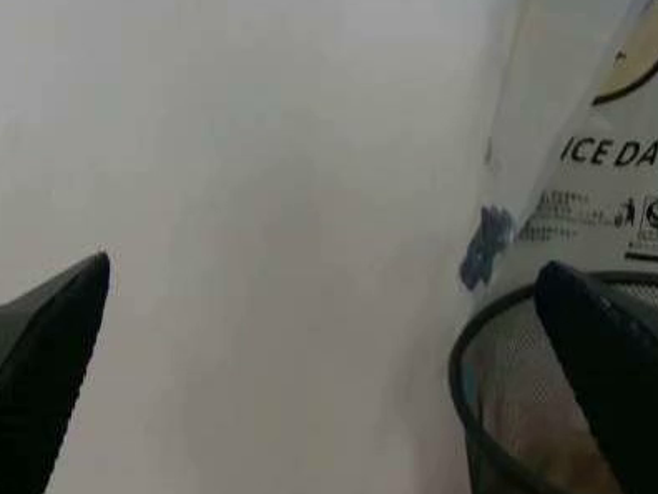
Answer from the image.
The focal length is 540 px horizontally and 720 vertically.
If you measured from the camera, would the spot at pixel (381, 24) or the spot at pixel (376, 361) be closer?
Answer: spot at pixel (381, 24)
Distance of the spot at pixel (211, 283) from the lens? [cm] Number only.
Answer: 42.7
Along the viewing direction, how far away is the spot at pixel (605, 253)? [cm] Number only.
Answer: 49.7
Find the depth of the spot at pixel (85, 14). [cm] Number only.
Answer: 35.7
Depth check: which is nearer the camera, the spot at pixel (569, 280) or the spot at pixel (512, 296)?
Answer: spot at pixel (569, 280)
